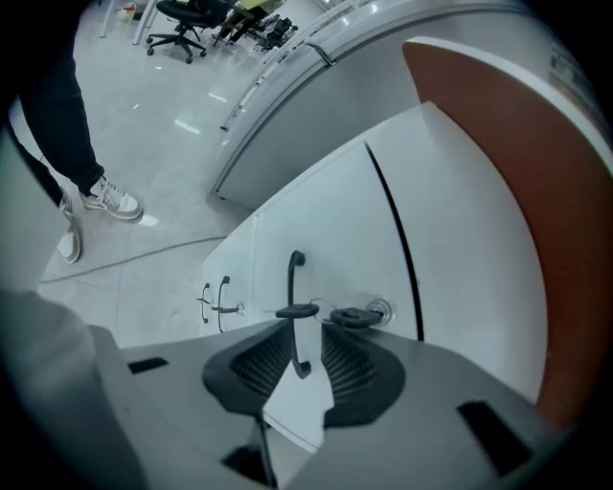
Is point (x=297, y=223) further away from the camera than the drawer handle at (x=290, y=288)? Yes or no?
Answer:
Yes.
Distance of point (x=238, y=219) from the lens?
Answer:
671 mm.
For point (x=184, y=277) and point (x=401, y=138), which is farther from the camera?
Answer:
Point (x=184, y=277).
